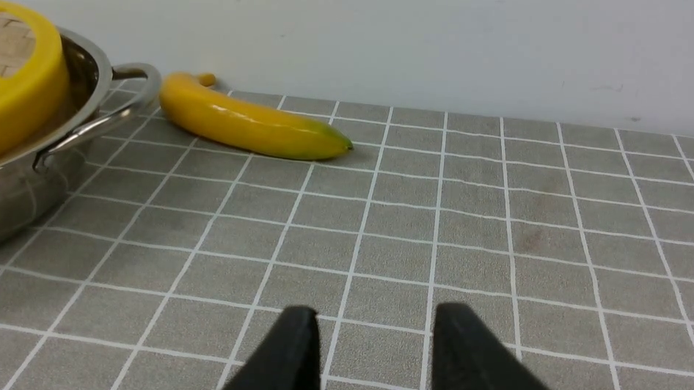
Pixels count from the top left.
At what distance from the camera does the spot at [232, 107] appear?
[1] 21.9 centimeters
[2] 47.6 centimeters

2

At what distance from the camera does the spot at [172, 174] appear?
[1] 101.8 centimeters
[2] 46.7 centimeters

2

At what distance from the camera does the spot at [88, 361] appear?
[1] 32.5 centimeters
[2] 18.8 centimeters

1

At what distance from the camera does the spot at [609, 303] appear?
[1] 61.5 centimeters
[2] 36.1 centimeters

2

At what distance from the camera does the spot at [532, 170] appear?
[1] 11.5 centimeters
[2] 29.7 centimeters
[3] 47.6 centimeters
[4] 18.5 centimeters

3

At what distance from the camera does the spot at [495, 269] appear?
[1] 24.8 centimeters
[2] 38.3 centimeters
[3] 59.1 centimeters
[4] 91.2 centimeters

2

